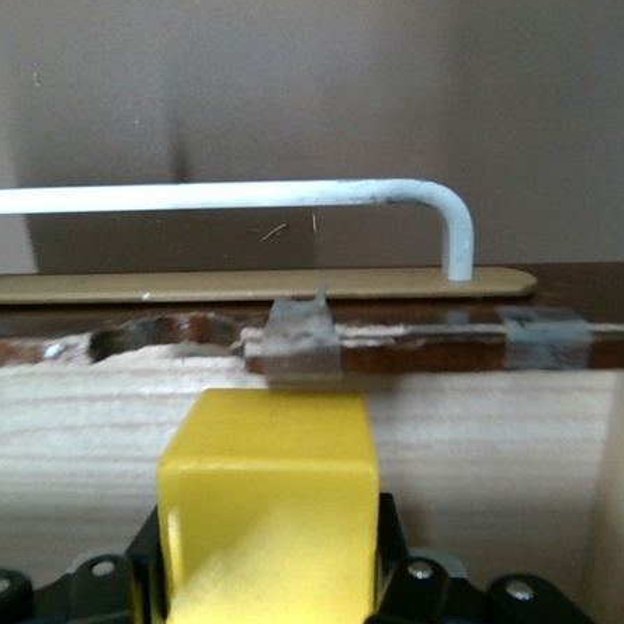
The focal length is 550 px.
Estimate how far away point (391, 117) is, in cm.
29.0
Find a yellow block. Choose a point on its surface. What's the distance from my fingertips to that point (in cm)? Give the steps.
Where the fingertips would meet: pixel (281, 522), depth ≈ 16.4 cm
Yellow block: pixel (267, 475), depth ≈ 11.6 cm
Forward = object depth - fingertip depth = 11.6 - 16.4 = -4.8 cm
Right of the fingertips ≈ 0.0 cm
Down from the fingertips ≈ -2.8 cm
Distance = √(forward² + right² + down²) = √((-4.8)² + 0.0² + (-2.8)²) = 5.6 cm
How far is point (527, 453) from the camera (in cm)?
21.5
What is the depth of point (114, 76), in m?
0.291
